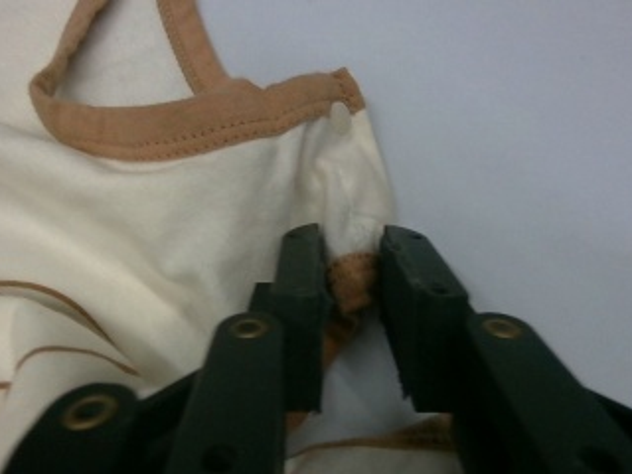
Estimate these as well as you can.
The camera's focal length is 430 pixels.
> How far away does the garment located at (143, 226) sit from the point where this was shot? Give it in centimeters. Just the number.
9.9
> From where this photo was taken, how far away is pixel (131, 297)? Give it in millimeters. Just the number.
98
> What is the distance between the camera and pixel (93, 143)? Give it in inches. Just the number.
4.3
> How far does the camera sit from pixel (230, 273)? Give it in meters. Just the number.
0.096
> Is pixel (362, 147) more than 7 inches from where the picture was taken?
no
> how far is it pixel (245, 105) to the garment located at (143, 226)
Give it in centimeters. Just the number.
3.8
